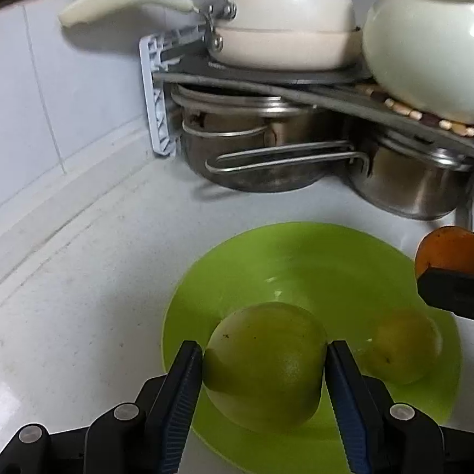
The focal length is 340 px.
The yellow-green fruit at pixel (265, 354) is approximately 4 cm in width.
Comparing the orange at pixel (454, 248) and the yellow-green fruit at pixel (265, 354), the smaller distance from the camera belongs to the yellow-green fruit.
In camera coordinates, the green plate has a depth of 29 cm.
